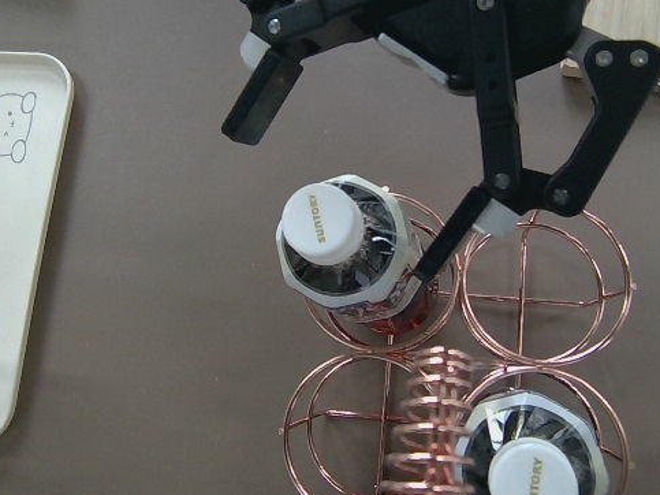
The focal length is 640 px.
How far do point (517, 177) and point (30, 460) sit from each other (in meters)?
0.43

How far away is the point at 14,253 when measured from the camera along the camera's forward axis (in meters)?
0.50

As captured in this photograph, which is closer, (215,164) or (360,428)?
(360,428)

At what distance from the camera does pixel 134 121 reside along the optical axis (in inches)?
20.09

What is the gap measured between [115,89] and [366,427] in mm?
329

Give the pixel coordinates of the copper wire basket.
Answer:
(431, 442)

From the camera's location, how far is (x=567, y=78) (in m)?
0.47

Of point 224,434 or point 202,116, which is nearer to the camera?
point 224,434

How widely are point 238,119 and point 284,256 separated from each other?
0.09m

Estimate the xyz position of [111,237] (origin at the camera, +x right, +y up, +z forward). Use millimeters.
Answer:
(-167, 8, 495)

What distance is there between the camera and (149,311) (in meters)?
0.48

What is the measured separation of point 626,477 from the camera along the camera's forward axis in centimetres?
40.6

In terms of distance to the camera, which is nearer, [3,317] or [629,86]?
[629,86]

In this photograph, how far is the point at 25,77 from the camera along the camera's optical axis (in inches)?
20.87

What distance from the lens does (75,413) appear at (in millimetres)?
473

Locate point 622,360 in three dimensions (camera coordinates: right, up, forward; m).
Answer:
(0.198, -0.077, 0.424)

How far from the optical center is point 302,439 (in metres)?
0.45

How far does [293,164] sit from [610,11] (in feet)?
0.86
